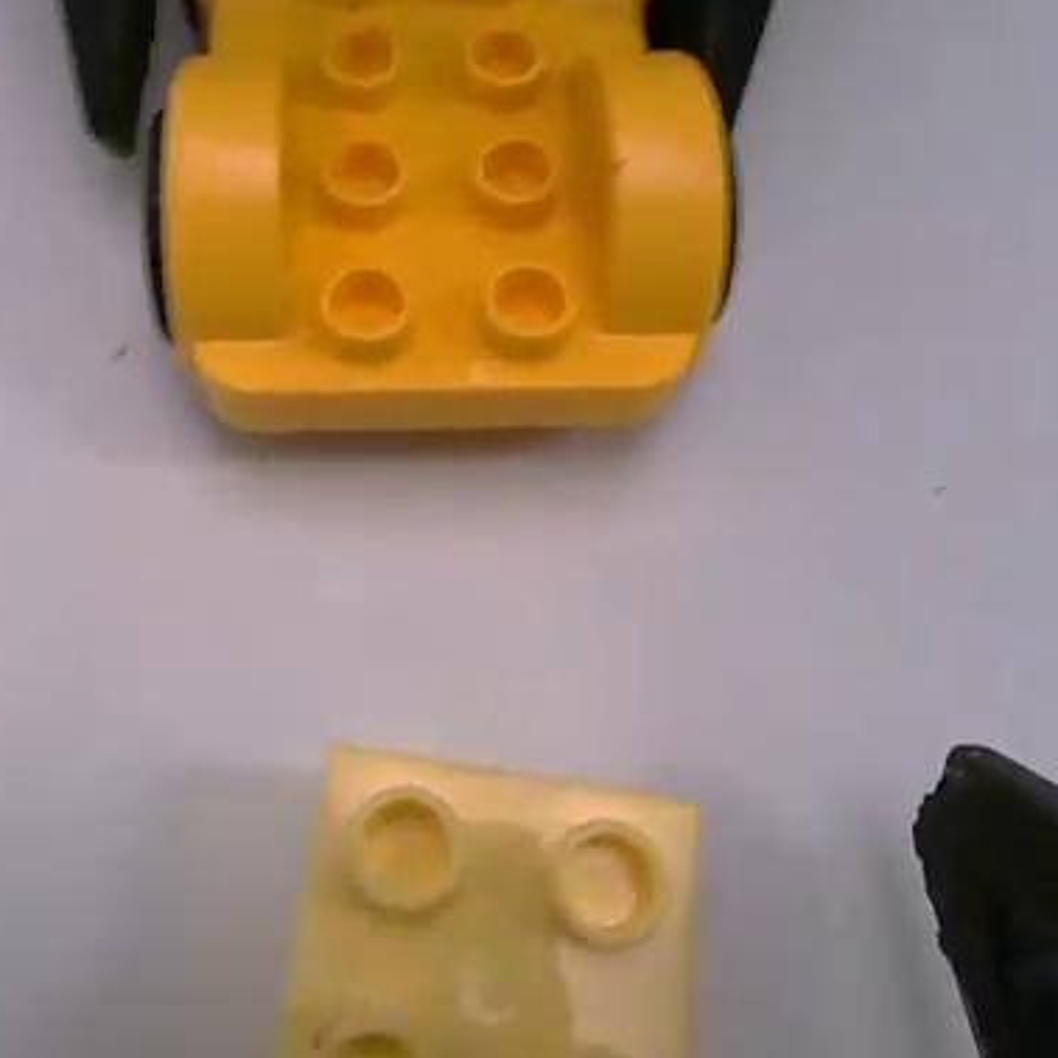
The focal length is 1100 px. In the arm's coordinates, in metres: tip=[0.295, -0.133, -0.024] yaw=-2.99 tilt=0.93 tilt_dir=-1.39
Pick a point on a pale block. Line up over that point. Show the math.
Pale block: pixel (491, 919)
Going straight down, the gripper lands at: (393, 807)
Offset right in the image ≈ 0.009 m
Offset up in the image ≈ -0.009 m
Image right, in the arm's axes = (cos(yaw), sin(yaw)) = (cos(-2.99), sin(-2.99)) = (-0.989, -0.151)
Image up, in the arm's axes = (-sin(yaw), cos(yaw)) = (0.151, -0.989)
Move = offset right × image right + offset up × image up = 0.009 × (-0.989, -0.151) + (-0.009) × (0.151, -0.989) = (-0.010, 0.008) m
New position = tip + move = (0.295, -0.133) + (-0.010, 0.008) = (0.285, -0.125) m
Distance to move = √((-0.010)² + 0.008²) = 0.013 m
Lined up before moving (within 0.02 m)? 0.013 < 0.02, so yes
